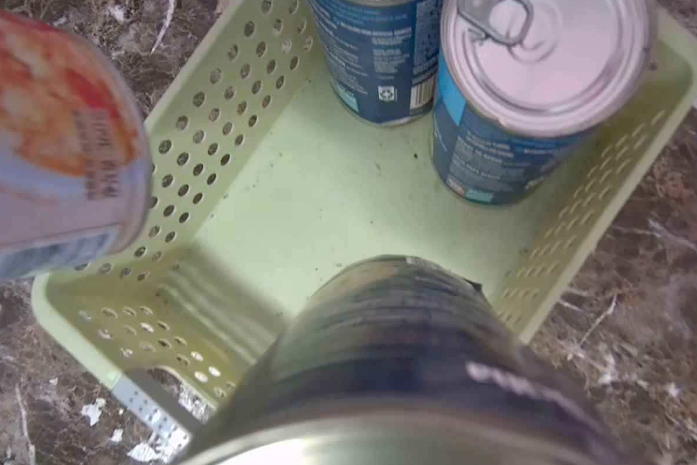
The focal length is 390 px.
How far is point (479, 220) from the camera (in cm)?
27.1
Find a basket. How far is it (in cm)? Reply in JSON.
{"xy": [290, 190], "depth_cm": 27.7}
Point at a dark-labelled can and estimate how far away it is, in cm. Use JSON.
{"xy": [547, 24], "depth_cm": 16.4}
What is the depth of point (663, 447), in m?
0.259
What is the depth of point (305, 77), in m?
0.277
